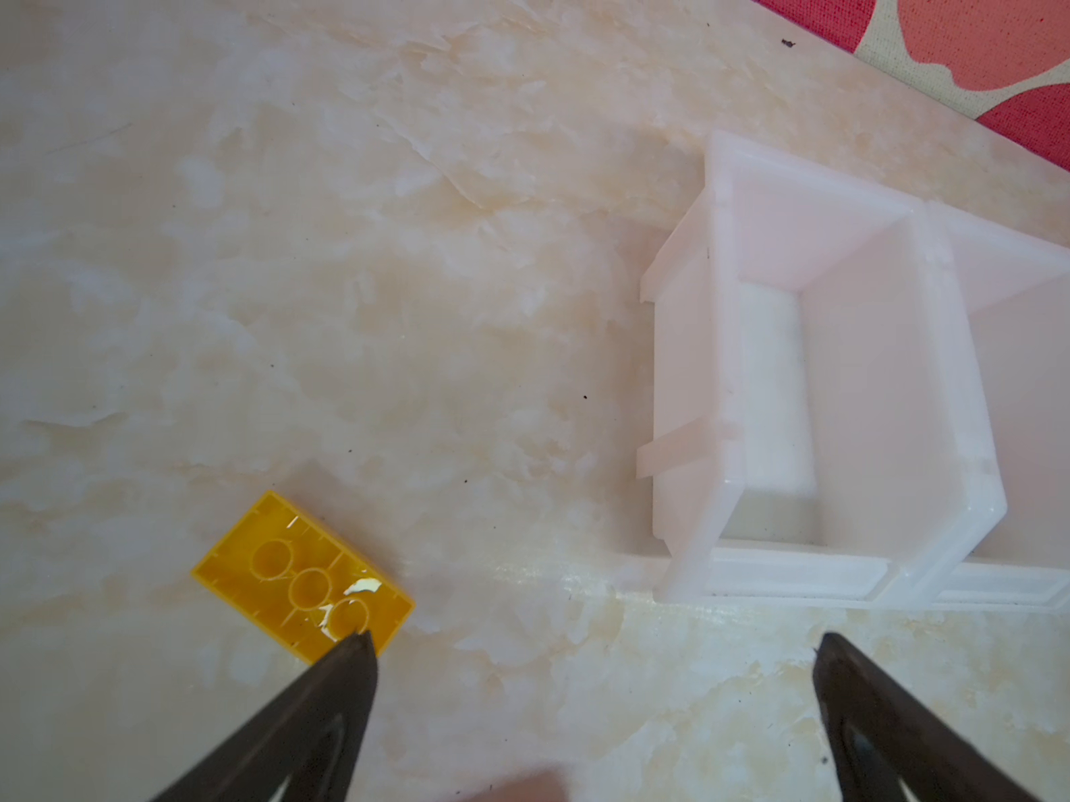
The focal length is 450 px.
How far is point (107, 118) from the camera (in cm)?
19.6
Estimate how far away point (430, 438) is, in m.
0.201
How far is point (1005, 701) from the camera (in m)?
0.256
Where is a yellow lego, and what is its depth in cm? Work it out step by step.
Pixel: (281, 568)
Edges: (230, 530), (383, 647)
Span in pixels = sqrt((383 - 230)^2 + (647 - 530)^2) = 193 px
Real span: about 6.4 cm
Depth = focal length * real span / span in pixels = 450 * 6.4 / 193 = 14.9 cm
